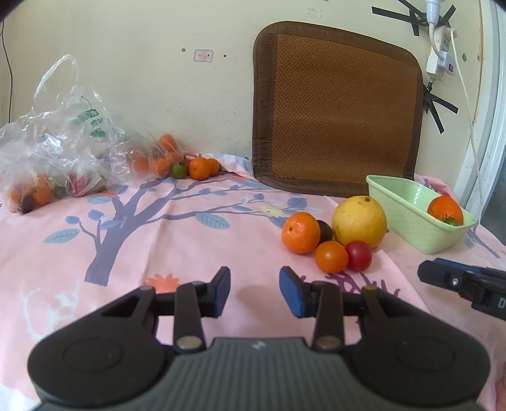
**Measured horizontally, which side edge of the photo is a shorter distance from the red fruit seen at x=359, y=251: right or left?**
right

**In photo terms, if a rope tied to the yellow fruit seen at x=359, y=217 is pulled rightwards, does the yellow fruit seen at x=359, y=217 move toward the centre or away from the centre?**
away from the centre

